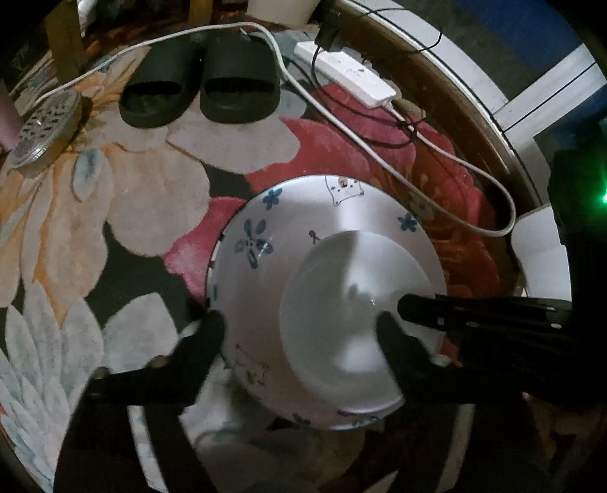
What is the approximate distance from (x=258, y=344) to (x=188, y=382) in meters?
0.08

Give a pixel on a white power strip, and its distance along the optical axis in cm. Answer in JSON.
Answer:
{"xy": [349, 74], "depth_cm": 28.4}

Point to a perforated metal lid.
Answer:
(42, 133)

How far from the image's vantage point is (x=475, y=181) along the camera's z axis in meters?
0.36

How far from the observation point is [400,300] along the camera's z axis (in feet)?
0.49

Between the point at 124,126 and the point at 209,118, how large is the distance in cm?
11.0

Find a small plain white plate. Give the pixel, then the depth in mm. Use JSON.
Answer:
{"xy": [353, 315], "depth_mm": 153}

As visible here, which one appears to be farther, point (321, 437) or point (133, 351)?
point (321, 437)

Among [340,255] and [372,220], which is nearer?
[340,255]

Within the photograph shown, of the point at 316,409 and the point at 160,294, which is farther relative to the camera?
the point at 160,294

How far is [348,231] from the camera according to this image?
146 mm

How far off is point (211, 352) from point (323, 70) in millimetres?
399

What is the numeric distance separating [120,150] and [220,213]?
5.78 inches

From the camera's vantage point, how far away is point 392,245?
5.81 inches

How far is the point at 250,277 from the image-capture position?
161mm

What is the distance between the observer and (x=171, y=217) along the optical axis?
0.598ft

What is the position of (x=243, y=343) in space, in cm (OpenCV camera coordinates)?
(-3.7, 5.6, 13.6)

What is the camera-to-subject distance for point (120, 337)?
0.14 metres

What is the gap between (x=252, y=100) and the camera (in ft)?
0.73

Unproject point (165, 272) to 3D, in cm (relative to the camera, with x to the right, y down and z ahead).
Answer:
(-11.4, 1.6, 17.0)
